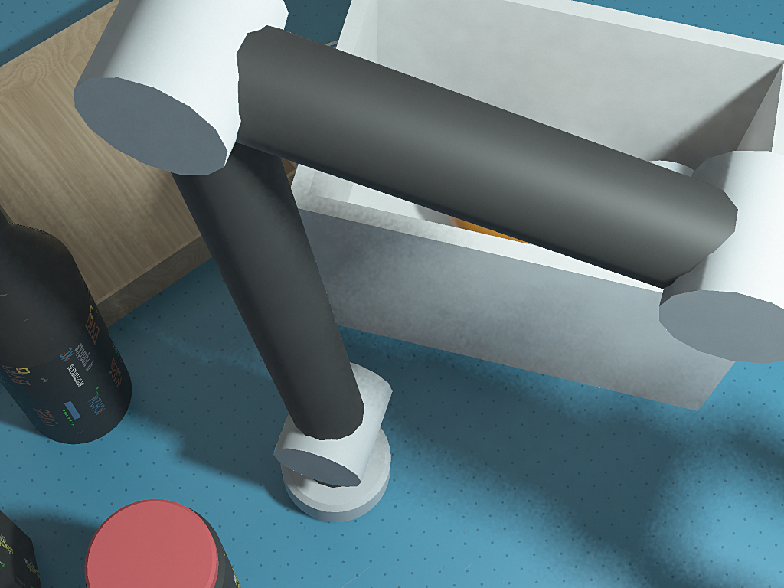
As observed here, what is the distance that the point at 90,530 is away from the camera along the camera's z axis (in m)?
0.840

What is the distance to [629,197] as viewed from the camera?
446 mm

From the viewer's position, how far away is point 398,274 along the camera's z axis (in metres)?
0.804

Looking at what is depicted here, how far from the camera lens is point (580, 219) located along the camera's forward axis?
1.462 ft

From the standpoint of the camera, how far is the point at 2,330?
68.9 cm

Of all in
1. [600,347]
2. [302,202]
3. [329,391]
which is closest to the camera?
[329,391]

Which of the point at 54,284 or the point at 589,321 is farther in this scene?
the point at 589,321

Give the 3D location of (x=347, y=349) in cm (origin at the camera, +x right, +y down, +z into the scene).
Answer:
(-3.2, 4.1, 90.0)

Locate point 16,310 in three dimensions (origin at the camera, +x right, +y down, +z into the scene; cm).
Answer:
(-20.9, 0.9, 68.1)

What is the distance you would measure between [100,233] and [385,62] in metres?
0.252

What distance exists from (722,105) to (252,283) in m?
0.455

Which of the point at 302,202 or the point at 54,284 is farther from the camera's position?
the point at 302,202

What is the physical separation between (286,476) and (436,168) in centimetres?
43.2

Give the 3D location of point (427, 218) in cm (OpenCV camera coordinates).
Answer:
(2.7, -5.8, 94.3)

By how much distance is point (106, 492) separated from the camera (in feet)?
2.793

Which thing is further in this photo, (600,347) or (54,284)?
(600,347)

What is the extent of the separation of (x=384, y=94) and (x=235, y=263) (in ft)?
0.440

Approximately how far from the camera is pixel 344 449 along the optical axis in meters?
0.733

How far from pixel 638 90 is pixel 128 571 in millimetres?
483

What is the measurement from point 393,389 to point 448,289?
0.115 metres

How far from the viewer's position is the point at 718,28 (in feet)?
3.373

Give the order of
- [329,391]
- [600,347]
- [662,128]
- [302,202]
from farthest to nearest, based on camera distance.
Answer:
[662,128]
[600,347]
[302,202]
[329,391]

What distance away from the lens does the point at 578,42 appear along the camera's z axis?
0.845 metres
